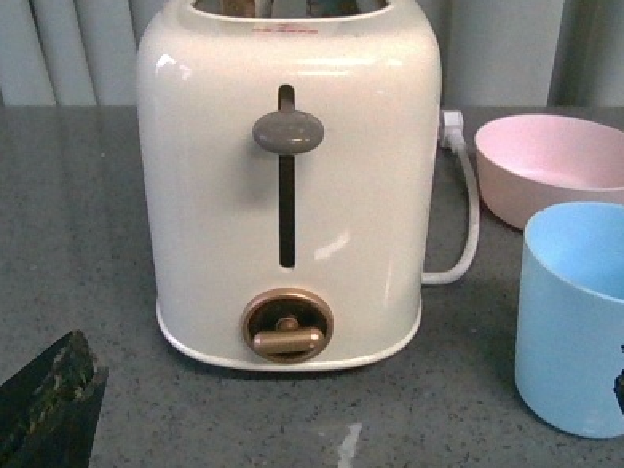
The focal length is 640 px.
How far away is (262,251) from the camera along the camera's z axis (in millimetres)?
259

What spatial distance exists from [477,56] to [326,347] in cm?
41.5

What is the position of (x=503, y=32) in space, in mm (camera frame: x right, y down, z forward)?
(176, -185, 581)

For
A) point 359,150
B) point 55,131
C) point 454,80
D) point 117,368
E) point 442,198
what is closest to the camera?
point 359,150

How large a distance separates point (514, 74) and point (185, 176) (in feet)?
1.49

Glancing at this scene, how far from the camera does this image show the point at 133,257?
39.4 centimetres

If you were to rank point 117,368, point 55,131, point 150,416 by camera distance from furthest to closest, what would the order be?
point 55,131 → point 117,368 → point 150,416

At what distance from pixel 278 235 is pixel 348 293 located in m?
0.04

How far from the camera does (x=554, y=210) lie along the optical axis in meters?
0.29

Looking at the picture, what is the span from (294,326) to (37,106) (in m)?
0.46

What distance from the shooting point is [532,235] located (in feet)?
0.91

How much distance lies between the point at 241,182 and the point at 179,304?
73 mm

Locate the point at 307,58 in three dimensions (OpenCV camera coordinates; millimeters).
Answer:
(-2, -63, 227)

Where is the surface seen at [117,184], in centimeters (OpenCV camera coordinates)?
(-14.7, -3.8, 47.6)

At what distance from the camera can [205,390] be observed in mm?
302

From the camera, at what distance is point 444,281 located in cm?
37.2

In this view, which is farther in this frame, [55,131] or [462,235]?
[55,131]

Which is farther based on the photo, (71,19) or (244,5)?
(71,19)

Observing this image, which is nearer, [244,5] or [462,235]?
[244,5]

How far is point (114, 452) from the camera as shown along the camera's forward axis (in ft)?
0.89

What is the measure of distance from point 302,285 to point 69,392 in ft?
0.60

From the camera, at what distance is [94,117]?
0.58m

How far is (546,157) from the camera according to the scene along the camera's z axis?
48.7cm
